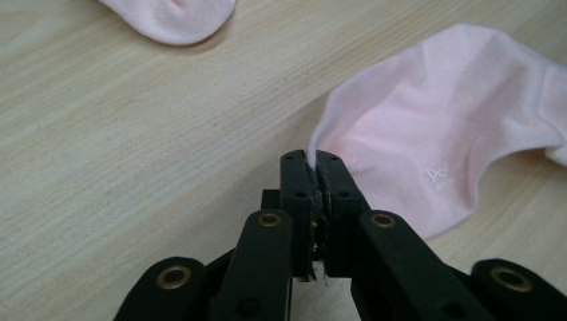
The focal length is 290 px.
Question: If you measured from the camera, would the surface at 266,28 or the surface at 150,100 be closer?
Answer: The surface at 150,100

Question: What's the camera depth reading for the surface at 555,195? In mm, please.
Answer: 133 millimeters

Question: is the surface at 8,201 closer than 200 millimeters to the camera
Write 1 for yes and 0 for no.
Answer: 1

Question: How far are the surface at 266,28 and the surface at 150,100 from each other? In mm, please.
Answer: 65 millimeters

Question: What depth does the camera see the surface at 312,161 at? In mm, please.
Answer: 97 millimeters

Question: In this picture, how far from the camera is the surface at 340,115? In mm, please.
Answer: 108 millimeters

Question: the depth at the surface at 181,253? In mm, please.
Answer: 103 millimeters

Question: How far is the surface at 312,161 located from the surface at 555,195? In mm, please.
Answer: 122 millimeters

